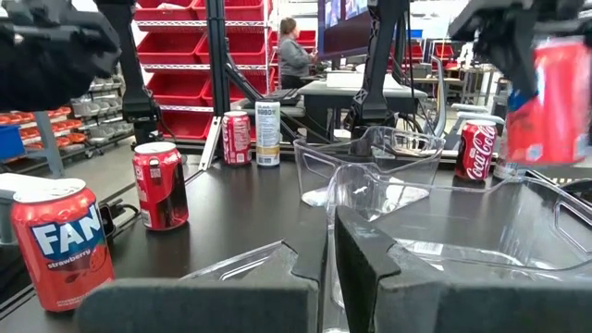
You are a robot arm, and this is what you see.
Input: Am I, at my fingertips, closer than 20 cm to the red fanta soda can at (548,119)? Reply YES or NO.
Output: NO
